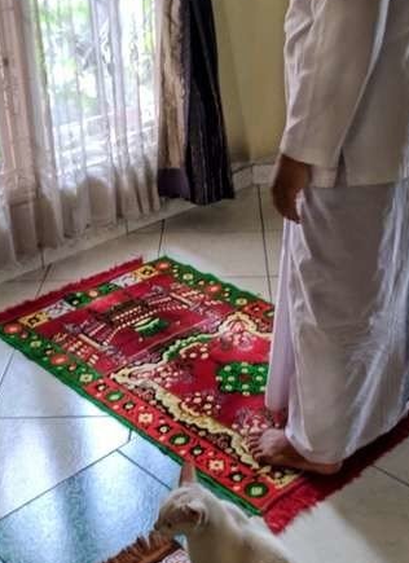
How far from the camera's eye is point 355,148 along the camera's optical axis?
55.2 inches

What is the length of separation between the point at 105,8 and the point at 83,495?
5.72 ft

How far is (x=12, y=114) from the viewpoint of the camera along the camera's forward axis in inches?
101

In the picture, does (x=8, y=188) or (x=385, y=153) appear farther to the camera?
(x=8, y=188)

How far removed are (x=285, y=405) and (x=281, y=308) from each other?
0.34 m

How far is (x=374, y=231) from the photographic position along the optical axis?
148 centimetres

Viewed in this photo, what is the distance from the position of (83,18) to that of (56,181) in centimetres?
58

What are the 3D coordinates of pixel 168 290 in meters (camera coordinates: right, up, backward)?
(-0.13, -0.03, -2.62)

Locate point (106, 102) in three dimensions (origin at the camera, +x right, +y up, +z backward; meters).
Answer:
(-0.37, 0.67, -2.78)

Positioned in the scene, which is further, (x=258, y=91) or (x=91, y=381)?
(x=258, y=91)

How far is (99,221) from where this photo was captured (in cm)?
297

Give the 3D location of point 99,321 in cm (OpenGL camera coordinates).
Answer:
(-35, -13, -244)

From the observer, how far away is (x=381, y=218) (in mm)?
1475

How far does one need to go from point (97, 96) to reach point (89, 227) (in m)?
0.52

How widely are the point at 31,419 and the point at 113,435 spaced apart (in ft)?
0.80

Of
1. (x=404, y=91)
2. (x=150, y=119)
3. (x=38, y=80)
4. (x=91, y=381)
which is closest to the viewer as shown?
(x=404, y=91)

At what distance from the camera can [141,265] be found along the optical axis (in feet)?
9.17

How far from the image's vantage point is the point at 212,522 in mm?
1210

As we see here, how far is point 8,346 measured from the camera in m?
2.35

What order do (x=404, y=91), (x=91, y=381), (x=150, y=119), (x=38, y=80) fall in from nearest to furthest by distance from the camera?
1. (x=404, y=91)
2. (x=91, y=381)
3. (x=38, y=80)
4. (x=150, y=119)

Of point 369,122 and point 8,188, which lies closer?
point 369,122

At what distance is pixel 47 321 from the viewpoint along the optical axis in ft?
8.08

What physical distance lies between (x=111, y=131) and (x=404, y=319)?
1.56 meters
